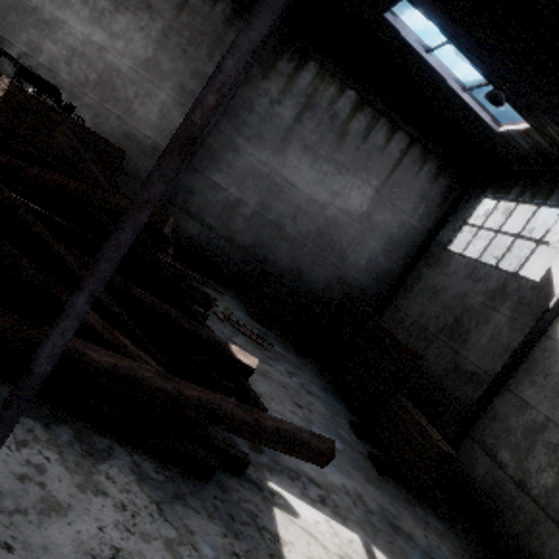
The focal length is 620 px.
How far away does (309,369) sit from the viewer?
15625 mm

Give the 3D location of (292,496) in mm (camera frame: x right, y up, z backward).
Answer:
(158, -2707, -7534)

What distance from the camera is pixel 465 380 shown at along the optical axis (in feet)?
47.0

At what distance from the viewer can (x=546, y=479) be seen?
34.5 ft

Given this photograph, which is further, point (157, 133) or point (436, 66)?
point (157, 133)

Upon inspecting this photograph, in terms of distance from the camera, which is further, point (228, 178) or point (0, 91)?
point (228, 178)

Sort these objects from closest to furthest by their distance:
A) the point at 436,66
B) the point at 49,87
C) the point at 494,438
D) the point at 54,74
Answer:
the point at 494,438
the point at 49,87
the point at 436,66
the point at 54,74

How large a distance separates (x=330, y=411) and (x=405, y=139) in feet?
34.8

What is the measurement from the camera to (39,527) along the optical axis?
14.1ft

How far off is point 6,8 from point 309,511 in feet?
54.9

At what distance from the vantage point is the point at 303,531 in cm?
683

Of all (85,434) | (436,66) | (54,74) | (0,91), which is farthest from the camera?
(54,74)

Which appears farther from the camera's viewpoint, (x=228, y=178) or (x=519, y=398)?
(x=228, y=178)

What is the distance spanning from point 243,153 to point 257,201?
1531 mm

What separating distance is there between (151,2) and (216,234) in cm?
688

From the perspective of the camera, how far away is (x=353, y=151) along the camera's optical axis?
1984cm

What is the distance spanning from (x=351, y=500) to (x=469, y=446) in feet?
16.7

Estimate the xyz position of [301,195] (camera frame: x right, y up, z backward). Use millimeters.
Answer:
(719, 2644, -19880)

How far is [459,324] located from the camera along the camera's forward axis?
16024 millimetres

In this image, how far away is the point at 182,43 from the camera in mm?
18602

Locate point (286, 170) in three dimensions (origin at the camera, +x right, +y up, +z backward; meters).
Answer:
(0.22, 3.40, -19.68)

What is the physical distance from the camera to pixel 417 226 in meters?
20.6

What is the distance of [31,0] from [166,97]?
4.39m
